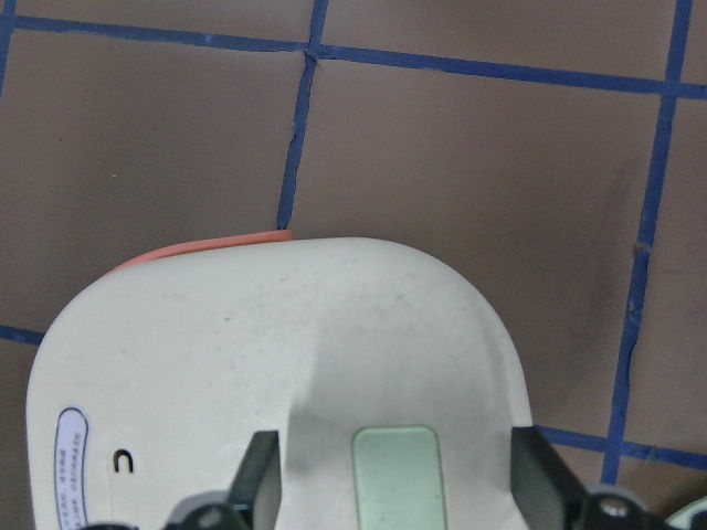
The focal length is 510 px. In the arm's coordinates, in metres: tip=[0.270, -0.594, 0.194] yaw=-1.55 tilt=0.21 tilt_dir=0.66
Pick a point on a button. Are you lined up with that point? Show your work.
Button: at (398, 475)
Going straight down, the gripper lands at: (396, 445)
Gap right in the image: about 0.001 m
Gap up in the image: about -0.010 m
Image right, in the arm's axes = (cos(yaw), sin(yaw)) = (cos(-1.55), sin(-1.55)) = (0.021, -1.000)
Image up, in the arm's axes = (-sin(yaw), cos(yaw)) = (1.000, 0.021)
Move = gap right * image right + gap up * image up = 0.001 * (0.021, -1.000) + (-0.010) * (1.000, 0.021) = (-0.010, -0.001) m
New position = tip + move = (0.270, -0.594) + (-0.010, -0.001) = (0.260, -0.595) m
Distance to move = sqrt((-0.010)^2 + (-0.001)^2) = 0.010 m
Lined up (within 0.02 m)? 0.010 < 0.02, so yes
